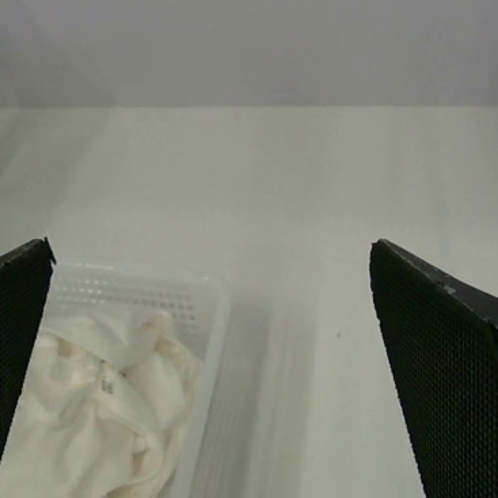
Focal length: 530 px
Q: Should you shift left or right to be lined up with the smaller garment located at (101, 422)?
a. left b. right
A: a
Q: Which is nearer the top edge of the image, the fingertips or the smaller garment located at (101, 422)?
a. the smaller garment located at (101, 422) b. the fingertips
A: b
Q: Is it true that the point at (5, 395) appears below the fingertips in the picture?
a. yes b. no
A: a
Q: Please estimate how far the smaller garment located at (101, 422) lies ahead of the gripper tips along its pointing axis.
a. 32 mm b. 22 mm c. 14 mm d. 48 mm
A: d
